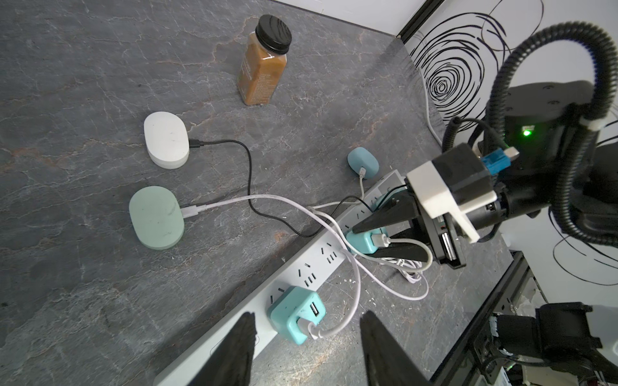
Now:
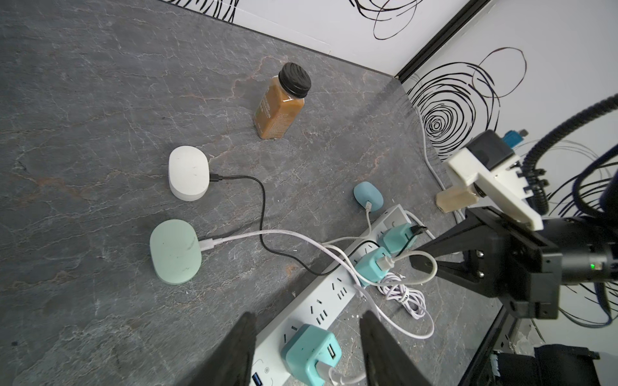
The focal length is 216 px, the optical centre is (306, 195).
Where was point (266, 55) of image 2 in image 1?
[250, 15]
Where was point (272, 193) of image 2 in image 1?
[259, 160]
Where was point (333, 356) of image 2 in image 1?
[316, 314]
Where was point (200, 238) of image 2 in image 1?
[183, 206]
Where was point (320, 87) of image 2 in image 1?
[311, 49]
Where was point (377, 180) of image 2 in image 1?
[374, 146]
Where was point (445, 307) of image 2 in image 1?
[444, 271]
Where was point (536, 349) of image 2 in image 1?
[537, 310]
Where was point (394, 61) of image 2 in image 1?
[395, 19]
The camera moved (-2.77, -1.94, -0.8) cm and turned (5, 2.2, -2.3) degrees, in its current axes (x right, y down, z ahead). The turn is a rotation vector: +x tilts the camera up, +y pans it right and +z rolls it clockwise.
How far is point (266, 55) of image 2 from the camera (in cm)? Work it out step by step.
In image 1: (250, 15)
Lens distortion: small, but non-square pixels can throw off triangulation
Depth by eye ~ 43.1 cm
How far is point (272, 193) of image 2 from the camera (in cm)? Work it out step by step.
In image 1: (259, 160)
Lens distortion: small
With the camera's turn undone = (259, 160) rotated by (-5, -2.2, 2.3) degrees = (252, 177)
Disparity in x = 252 - 272 = -20 px
Pixels from centre = 252 - 306 = -54 px
Depth = (focal length * move right - pixels from centre * move ahead) / disparity = (216 * (-2.77) - (-54) * (-0.8)) / (-20) = (-598.32 - 43.2) / (-20) = -641.52 / (-20) = 32.1 cm
